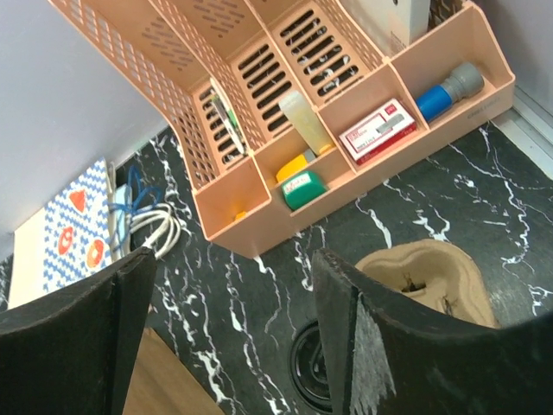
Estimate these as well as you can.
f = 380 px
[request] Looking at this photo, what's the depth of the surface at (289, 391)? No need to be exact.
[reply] 0.38 m
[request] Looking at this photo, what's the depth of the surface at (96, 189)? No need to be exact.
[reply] 0.61 m
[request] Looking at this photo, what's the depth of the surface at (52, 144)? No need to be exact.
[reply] 0.60 m
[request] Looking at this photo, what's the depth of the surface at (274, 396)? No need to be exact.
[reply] 0.39 m
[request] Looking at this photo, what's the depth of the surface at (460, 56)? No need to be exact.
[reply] 0.38 m
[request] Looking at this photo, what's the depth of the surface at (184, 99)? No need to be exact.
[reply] 0.58 m
